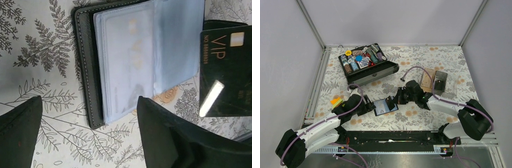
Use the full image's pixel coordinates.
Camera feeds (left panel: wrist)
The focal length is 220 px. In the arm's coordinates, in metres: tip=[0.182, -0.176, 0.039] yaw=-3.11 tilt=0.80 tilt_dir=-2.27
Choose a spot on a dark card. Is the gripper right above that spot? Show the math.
Dark card: pixel (235, 69)
Going straight down, the gripper lands at: (68, 88)
Gap right in the picture ≈ 0.118 m
Gap up in the picture ≈ 0.013 m
Picture right, in the arm's axes = (cos(yaw), sin(yaw)) = (cos(-3.11), sin(-3.11)) = (-1.000, -0.032)
Picture up, in the arm's axes = (-sin(yaw), cos(yaw)) = (0.032, -1.000)
Move = gap right · picture right + gap up · picture up = 0.118 · (-1.000, -0.032) + 0.013 · (0.032, -1.000) = (-0.118, -0.017) m
Goal = tip + move = (0.182, -0.176) + (-0.118, -0.017) = (0.064, -0.193) m
Length of the move = √((-0.118)² + (-0.017)²) = 0.119 m
Lined up (within 0.02 m)? 0.119 ≥ 0.02, so no
